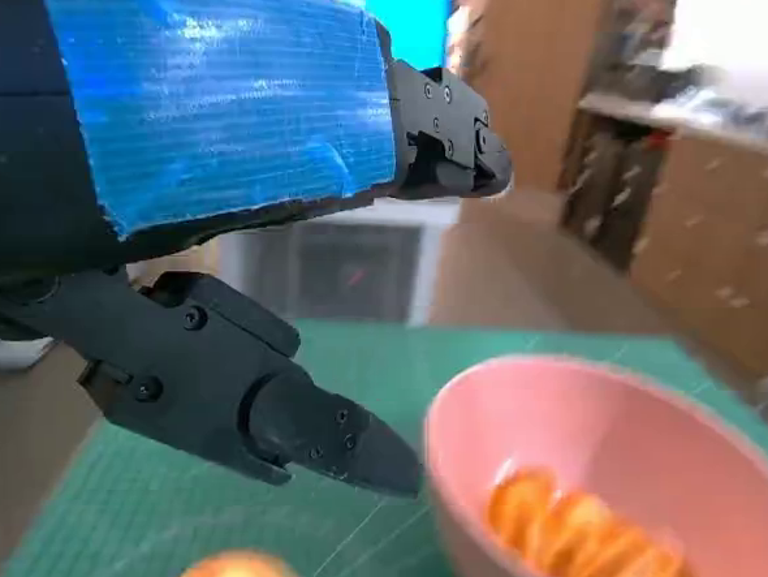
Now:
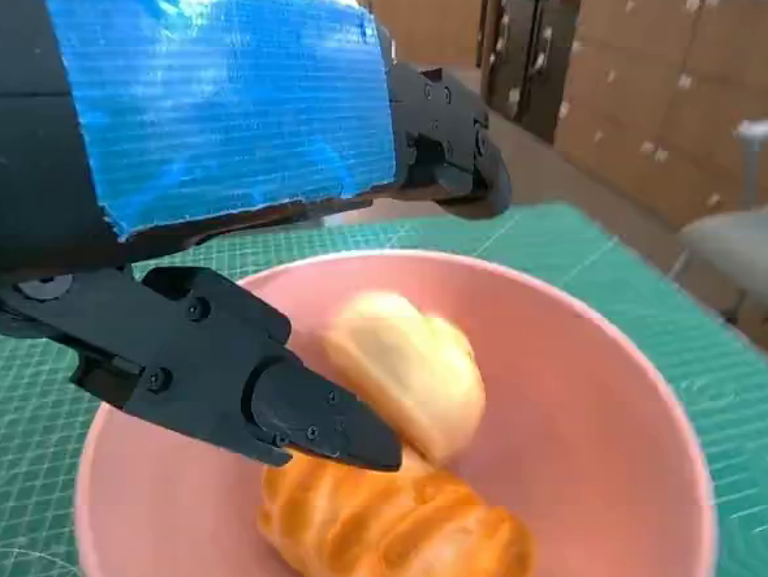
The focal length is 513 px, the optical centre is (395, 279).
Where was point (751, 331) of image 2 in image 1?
out of view
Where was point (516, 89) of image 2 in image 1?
[597, 216]
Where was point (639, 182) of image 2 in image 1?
[712, 325]
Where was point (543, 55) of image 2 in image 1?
[629, 190]
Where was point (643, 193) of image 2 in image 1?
[716, 336]
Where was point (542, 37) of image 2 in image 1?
[625, 176]
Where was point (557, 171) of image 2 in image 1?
[629, 301]
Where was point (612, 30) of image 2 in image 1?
[695, 181]
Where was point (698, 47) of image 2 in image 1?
out of view
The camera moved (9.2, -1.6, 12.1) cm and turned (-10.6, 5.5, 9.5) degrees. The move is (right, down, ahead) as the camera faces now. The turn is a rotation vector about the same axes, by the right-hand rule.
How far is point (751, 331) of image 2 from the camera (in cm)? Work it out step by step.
In image 1: out of view, so can't triangulate
Depth ≈ 128.6 cm
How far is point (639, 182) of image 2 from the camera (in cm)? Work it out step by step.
In image 1: (712, 325)
Lens distortion: small
Corrected for the turn = (712, 325) rotated by (10.6, -5.5, -9.5) degrees = (646, 183)
Parallax in x = 646 - 639 = 7 px, too small to triangulate
Depth ≈ 197.3 cm
